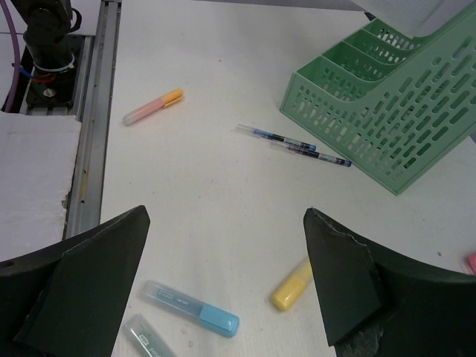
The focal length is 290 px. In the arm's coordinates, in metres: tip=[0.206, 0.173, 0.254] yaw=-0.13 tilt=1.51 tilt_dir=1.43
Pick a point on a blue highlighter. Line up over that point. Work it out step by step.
Blue highlighter: pixel (209, 316)
Where the gripper would land: (198, 310)
Gap right in the image ≈ 0.012 m
Gap up in the image ≈ -0.007 m
Image right, in the arm's axes = (cos(yaw), sin(yaw)) = (cos(-0.13), sin(-0.13)) = (0.992, -0.130)
Image up, in the arm's axes = (-sin(yaw), cos(yaw)) = (0.130, 0.992)
Move = gap right * image right + gap up * image up = 0.012 * (0.992, -0.130) + (-0.007) * (0.130, 0.992) = (0.011, -0.009) m
Goal = tip + move = (0.206, 0.173) + (0.011, -0.009) = (0.217, 0.164) m
Length of the move = sqrt(0.011^2 + (-0.009)^2) = 0.014 m
Lined up before moving (within 0.02 m)? 0.014 < 0.02, so yes
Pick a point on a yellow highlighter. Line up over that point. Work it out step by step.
Yellow highlighter: pixel (288, 293)
Where the gripper would land: (198, 310)
Gap right in the image ≈ 0.105 m
Gap up in the image ≈ 0.023 m
Image right, in the arm's axes = (cos(yaw), sin(yaw)) = (cos(-0.13), sin(-0.13)) = (0.992, -0.130)
Image up, in the arm's axes = (-sin(yaw), cos(yaw)) = (0.130, 0.992)
Move = gap right * image right + gap up * image up = 0.105 * (0.992, -0.130) + 0.023 * (0.130, 0.992) = (0.107, 0.009) m
Goal = tip + move = (0.206, 0.173) + (0.107, 0.009) = (0.313, 0.182) m
Length of the move = sqrt(0.107^2 + 0.009^2) = 0.107 m
Lined up before moving (within 0.02 m)? 0.107 >= 0.02, so no
